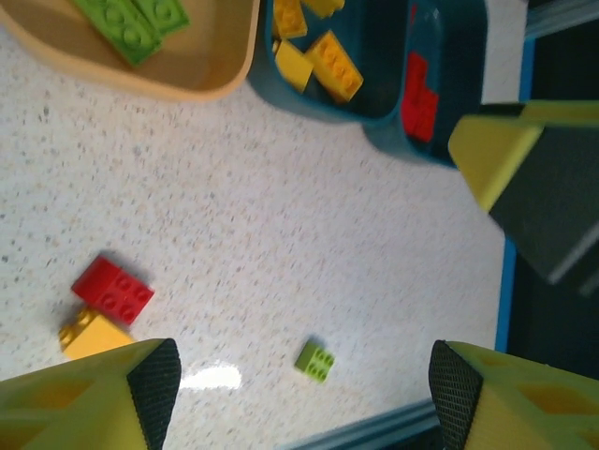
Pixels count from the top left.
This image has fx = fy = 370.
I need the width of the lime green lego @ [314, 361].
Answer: Width-wise, the lime green lego @ [314, 361] comes in at 36 mm.
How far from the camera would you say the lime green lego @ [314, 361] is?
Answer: From the viewpoint of this photo, the lime green lego @ [314, 361] is 386 mm away.
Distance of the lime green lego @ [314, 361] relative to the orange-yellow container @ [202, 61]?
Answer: The direct distance between the orange-yellow container @ [202, 61] and the lime green lego @ [314, 361] works out to 311 mm.
